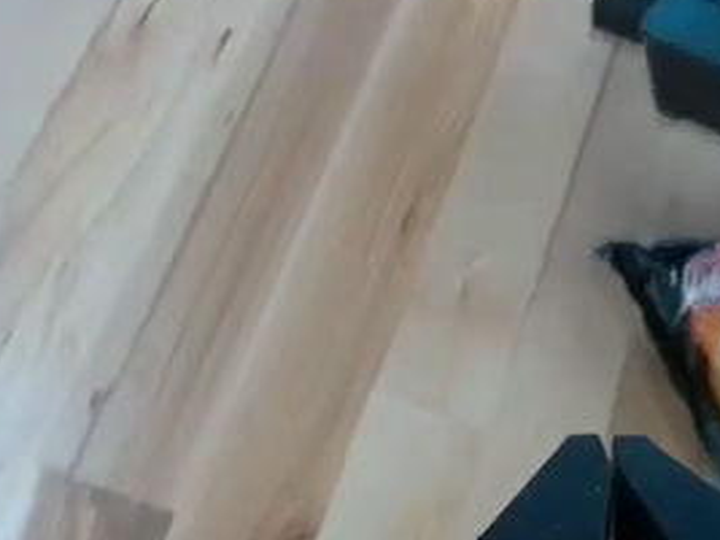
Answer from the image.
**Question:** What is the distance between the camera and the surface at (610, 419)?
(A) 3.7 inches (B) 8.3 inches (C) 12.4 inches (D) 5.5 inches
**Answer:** (C)

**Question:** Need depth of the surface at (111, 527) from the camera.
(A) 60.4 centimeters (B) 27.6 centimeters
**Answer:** (B)

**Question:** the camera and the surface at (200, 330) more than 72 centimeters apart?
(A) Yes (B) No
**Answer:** (B)

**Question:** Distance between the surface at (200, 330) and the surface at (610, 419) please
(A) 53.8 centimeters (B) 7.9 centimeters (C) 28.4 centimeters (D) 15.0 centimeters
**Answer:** (D)

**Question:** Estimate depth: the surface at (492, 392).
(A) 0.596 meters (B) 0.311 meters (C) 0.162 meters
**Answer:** (B)

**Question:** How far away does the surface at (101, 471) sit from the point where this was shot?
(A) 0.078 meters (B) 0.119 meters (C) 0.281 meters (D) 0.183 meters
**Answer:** (C)

